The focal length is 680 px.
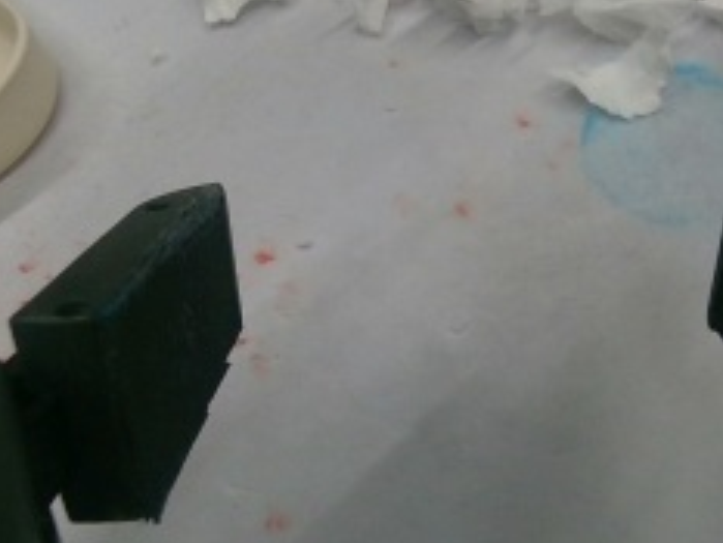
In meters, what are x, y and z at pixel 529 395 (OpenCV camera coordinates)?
(0.032, 0.023, 0.124)

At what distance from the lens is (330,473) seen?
0.12m

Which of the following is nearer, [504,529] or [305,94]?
[504,529]

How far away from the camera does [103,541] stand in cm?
12.9

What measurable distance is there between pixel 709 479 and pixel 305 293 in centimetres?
8.7

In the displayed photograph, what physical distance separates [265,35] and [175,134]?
0.04 m

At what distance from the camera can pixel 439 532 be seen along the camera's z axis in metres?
0.12

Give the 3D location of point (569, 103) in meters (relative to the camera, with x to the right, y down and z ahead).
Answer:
(0.051, -0.041, 0.159)

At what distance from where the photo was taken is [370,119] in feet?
0.56

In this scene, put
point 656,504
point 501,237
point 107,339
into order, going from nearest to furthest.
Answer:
1. point 107,339
2. point 656,504
3. point 501,237

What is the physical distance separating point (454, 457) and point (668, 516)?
0.124ft

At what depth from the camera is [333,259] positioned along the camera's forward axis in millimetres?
151

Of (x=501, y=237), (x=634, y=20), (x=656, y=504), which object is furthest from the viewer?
(x=634, y=20)

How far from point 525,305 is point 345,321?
3.7cm

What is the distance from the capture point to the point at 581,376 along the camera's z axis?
0.404ft

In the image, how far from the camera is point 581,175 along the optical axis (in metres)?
0.15

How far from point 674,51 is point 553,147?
43 millimetres

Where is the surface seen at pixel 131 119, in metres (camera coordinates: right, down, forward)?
(-0.061, -0.041, 0.191)

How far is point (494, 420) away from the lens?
12.3 centimetres

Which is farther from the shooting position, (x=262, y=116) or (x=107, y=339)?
(x=262, y=116)

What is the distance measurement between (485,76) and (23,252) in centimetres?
12.2

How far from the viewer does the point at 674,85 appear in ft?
0.51

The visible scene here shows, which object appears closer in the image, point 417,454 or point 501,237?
point 417,454
